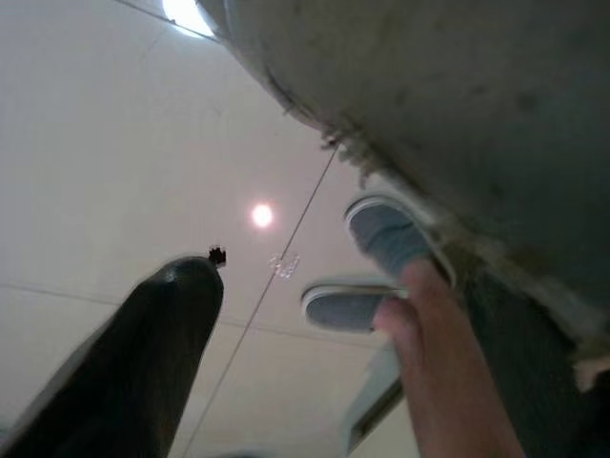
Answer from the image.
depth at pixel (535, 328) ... 7.5 centimetres
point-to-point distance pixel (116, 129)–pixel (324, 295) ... 45.8 centimetres
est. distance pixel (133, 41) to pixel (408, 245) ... 49.8 centimetres
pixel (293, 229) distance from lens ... 69.7 centimetres
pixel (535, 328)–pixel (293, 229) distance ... 62.6 centimetres
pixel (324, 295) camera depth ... 74.8 centimetres
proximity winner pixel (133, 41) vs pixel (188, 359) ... pixel (188, 359)
